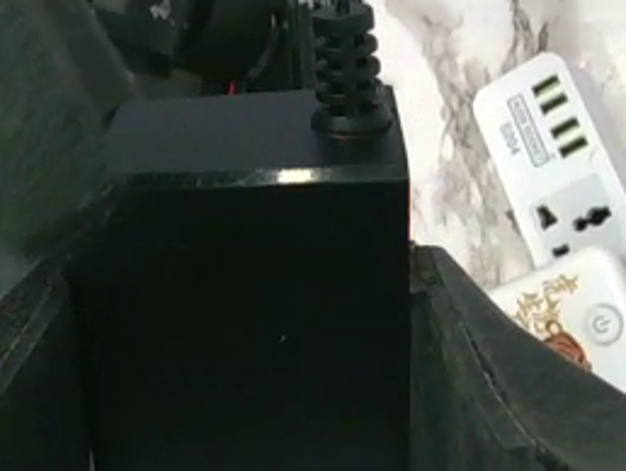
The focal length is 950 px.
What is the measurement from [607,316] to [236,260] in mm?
243

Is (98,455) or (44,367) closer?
(44,367)

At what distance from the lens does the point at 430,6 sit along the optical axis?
1.627ft

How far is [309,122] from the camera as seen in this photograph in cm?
12.6

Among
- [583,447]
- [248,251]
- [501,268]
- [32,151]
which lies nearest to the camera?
[583,447]

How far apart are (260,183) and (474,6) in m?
0.394

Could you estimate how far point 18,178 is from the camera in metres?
0.092

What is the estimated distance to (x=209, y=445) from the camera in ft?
0.433

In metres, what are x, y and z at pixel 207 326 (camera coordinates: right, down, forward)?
(-0.013, 0.011, 0.123)

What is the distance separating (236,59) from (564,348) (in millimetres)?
268

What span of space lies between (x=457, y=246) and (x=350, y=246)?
1.188 feet

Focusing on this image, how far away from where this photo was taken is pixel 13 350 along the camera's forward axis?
0.326 feet

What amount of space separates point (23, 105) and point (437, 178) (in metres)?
0.402

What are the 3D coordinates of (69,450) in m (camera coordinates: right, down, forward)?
(-0.028, 0.025, 0.113)

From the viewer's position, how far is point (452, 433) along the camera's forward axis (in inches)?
3.77

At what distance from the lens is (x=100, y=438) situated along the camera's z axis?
5.04 inches

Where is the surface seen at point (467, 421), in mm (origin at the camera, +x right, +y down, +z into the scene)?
(14, 16, 86)

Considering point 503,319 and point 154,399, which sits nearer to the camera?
point 503,319

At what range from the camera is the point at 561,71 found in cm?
41.7

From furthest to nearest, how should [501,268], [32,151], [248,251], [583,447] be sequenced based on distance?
[501,268], [248,251], [32,151], [583,447]

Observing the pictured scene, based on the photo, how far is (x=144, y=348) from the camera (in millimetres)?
125

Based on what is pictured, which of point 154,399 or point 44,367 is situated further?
point 154,399

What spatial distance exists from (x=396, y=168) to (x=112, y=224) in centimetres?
3.5
